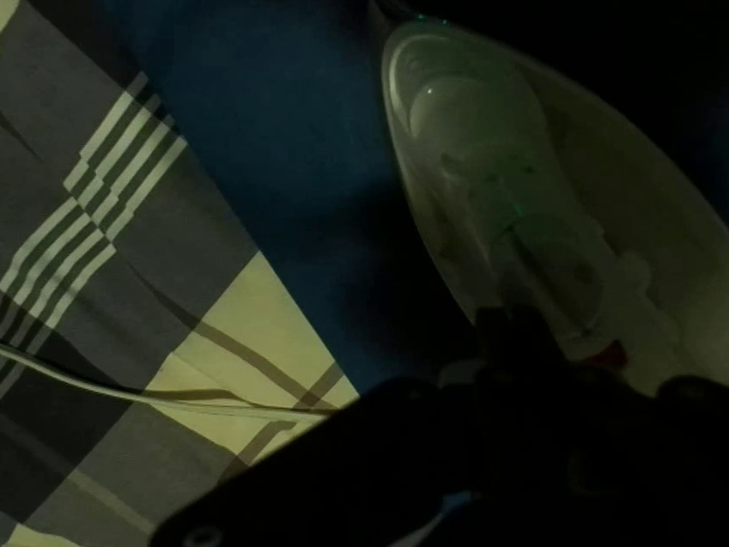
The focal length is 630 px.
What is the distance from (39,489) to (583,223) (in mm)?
394

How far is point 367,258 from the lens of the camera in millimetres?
321

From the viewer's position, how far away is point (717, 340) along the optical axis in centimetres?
25.6

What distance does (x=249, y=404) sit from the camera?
0.382 m

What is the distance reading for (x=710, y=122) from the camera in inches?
10.79

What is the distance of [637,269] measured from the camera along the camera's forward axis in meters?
0.230

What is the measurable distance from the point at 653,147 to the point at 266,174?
0.176 meters

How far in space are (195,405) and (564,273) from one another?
27.5 cm

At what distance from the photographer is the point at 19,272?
360 millimetres

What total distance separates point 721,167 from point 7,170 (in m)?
0.356

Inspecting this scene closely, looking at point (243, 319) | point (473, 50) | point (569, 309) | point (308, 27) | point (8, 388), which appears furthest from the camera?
point (8, 388)

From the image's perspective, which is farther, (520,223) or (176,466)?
(176,466)

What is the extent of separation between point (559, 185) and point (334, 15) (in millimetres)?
144

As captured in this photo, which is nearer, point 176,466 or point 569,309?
point 569,309

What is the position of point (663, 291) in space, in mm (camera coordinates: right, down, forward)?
(120, 7, 248)

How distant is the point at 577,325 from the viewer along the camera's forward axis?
16.7cm

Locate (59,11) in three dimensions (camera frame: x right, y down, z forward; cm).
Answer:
(-14.2, -12.3, 30.3)

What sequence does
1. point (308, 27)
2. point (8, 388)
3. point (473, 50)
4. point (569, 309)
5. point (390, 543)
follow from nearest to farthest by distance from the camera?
point (390, 543)
point (569, 309)
point (473, 50)
point (308, 27)
point (8, 388)

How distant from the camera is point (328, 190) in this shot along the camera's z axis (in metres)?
0.309

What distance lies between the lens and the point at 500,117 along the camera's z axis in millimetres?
198

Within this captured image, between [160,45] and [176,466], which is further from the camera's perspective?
[176,466]

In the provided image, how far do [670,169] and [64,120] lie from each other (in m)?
0.283

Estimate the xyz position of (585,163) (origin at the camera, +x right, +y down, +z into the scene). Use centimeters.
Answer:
(8.4, -4.2, 23.4)
